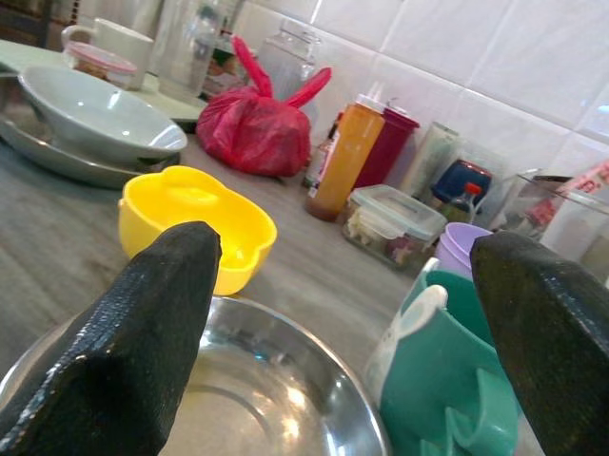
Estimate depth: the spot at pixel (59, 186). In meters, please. Roughly 0.332 meters.
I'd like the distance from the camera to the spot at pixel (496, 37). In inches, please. 25.3 inches from the camera.
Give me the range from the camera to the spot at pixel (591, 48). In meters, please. Looks like 0.583 meters.
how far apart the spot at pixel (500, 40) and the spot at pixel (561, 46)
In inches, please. Around 3.5 inches, point to point.
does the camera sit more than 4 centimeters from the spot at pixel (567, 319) yes
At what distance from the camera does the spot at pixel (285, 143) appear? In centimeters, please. It's 56.3 centimeters away.
